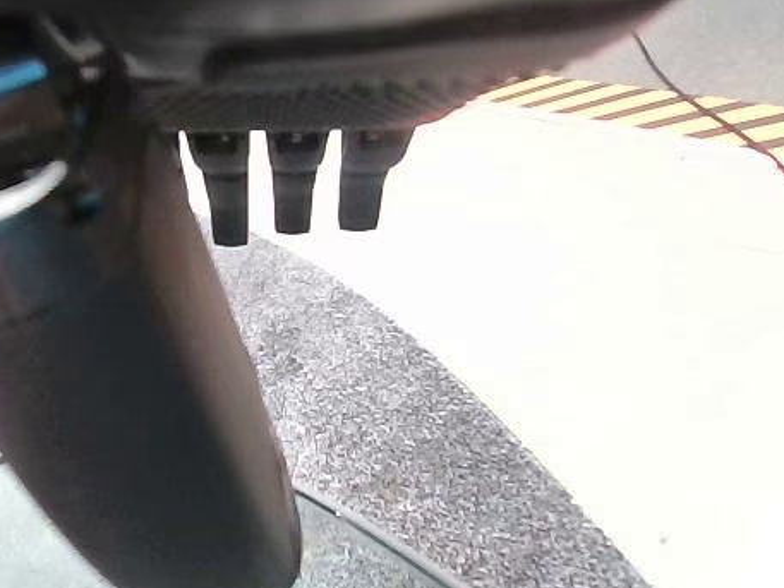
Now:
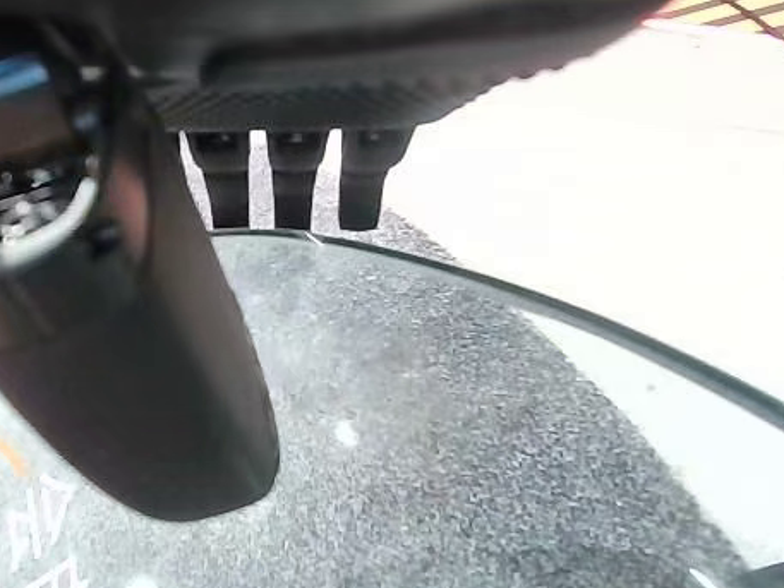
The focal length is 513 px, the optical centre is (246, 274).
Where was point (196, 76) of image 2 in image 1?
on the gripper
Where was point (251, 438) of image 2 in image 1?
on the gripper
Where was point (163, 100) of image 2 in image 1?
on the gripper
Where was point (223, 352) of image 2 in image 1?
on the gripper
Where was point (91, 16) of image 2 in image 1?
on the gripper
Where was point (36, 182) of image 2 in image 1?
moved
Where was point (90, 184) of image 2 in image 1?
moved
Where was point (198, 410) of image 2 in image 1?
on the gripper
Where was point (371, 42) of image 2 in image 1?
on the gripper
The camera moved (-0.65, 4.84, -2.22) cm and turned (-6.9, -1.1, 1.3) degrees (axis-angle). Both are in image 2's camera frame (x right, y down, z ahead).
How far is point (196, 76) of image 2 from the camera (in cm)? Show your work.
Same point in image 1: it moves with the camera, so can't triangulate
Depth by eye ≈ 5.6 cm
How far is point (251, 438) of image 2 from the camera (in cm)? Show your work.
Same point in image 1: it moves with the camera, so can't triangulate
Depth by eye ≈ 6.8 cm
